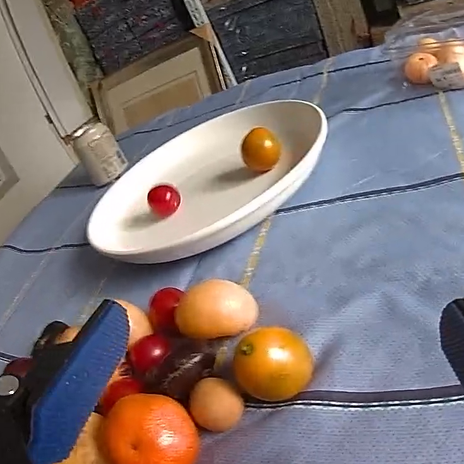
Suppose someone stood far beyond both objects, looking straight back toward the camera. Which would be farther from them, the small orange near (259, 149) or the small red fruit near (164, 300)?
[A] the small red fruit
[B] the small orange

[A]

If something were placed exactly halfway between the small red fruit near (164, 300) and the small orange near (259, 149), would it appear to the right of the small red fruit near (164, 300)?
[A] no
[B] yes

[B]

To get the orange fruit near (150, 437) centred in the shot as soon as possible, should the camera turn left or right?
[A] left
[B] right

[A]

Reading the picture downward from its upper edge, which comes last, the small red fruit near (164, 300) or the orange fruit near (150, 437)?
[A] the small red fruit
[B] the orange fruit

[B]

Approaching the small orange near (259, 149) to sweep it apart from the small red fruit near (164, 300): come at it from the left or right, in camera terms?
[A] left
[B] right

[A]

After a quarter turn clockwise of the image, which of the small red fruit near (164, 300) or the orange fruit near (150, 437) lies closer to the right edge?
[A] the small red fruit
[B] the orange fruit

[A]

